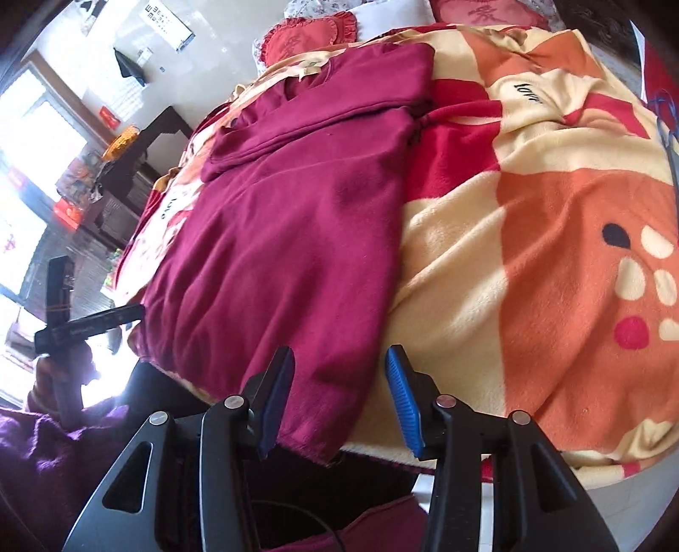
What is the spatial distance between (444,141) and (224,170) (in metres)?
0.336

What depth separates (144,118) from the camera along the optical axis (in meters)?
1.361

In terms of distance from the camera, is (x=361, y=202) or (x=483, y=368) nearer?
(x=483, y=368)

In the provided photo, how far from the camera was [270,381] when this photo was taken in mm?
89

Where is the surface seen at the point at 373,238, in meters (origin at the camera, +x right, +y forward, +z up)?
(0.021, 0.160, 0.029)

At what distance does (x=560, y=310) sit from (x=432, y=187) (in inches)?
4.73

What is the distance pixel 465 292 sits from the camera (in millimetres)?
129

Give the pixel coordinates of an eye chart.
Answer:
(168, 21)

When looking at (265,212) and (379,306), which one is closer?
(379,306)

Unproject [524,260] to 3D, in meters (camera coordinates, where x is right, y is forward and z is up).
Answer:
(0.107, 0.124, 0.015)

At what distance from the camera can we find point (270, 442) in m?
0.072

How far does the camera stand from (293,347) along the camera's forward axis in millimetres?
150

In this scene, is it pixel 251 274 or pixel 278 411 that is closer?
pixel 278 411

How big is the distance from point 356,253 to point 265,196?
0.469 ft

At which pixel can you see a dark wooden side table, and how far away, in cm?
[148, 131], 118.3 cm

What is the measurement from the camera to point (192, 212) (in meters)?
0.353

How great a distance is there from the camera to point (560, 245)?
12.1 centimetres

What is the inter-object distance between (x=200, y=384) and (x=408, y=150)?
0.874ft

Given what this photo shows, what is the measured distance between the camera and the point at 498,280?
0.413 feet
